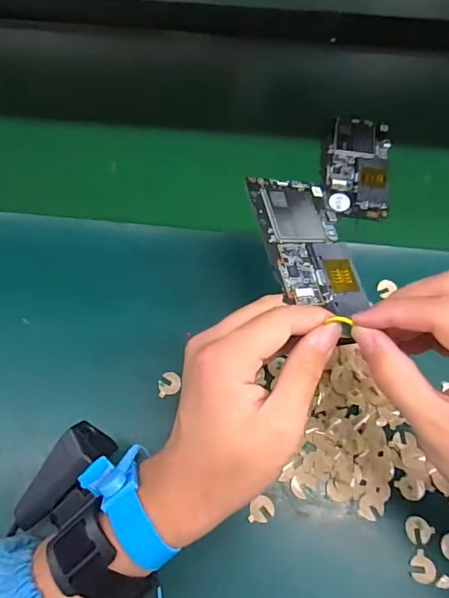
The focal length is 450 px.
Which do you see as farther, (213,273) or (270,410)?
(213,273)

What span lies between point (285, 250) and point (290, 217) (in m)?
0.028

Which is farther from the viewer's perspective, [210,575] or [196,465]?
[210,575]

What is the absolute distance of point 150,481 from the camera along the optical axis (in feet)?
0.845

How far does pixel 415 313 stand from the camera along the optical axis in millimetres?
225

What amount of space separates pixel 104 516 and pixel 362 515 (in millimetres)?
183

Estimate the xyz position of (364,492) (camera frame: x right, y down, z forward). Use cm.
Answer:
(10.2, 14.1, 32.3)

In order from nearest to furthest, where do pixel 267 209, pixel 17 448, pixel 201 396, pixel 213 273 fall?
pixel 201 396, pixel 267 209, pixel 17 448, pixel 213 273

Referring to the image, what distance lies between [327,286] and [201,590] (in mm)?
221

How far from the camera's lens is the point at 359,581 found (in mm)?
303

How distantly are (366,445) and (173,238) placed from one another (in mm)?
245

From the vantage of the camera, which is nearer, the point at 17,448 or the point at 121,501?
the point at 121,501

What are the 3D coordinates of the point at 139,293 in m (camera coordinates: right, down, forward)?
(-0.079, -0.006, 0.416)

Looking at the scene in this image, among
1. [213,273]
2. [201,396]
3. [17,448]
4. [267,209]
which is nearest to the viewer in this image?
[201,396]

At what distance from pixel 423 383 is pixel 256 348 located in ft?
0.289

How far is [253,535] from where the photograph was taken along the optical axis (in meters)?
0.315

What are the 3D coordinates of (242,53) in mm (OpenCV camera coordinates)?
(27, -363, 664)

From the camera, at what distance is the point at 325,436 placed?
1.109ft

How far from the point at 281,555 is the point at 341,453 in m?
0.084

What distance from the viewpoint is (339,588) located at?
0.992ft

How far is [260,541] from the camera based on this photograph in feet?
1.030

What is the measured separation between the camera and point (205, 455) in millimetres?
231

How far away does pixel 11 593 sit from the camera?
0.784 ft
